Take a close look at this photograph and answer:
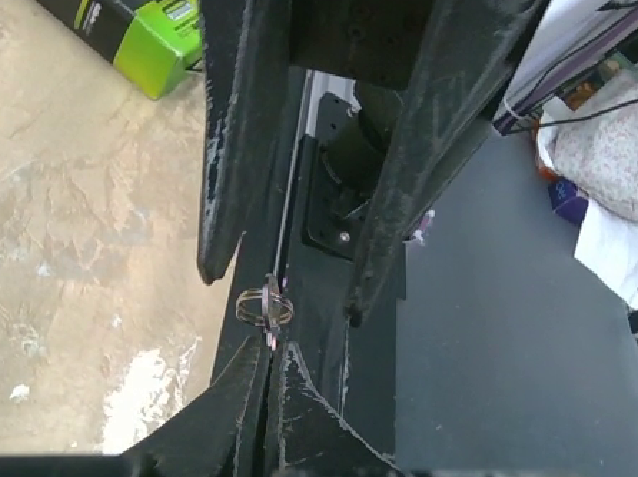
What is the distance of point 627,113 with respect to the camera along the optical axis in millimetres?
723

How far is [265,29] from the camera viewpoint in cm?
12.3

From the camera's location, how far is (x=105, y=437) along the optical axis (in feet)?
1.018

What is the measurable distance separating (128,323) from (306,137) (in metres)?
0.264

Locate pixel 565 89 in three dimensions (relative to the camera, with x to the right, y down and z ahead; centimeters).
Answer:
(37.5, -22.7, 86.4)

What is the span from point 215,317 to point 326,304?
0.326 ft

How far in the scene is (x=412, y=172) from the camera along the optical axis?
0.120 metres

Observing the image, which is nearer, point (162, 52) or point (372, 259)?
point (372, 259)

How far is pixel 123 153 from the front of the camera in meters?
0.416

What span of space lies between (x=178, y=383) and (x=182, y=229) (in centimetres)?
11.8

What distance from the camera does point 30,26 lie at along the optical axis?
1.395ft

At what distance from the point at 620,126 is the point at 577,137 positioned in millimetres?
51

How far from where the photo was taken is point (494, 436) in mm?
485

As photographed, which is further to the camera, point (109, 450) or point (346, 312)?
point (109, 450)

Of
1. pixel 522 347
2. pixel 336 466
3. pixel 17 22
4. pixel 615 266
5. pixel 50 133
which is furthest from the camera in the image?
pixel 615 266

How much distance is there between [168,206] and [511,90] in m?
0.545

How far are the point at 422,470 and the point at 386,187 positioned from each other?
34.8 centimetres

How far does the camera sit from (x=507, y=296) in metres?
0.604

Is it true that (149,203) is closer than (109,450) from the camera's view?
No

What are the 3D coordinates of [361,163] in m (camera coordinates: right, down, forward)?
(0.037, -0.066, 0.501)

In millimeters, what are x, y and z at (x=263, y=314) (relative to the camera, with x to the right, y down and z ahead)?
(-14, 19, 137)

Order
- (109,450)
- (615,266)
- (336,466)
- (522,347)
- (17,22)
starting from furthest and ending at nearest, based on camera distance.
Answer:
(615,266)
(522,347)
(17,22)
(109,450)
(336,466)

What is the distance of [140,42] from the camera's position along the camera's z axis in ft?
1.406
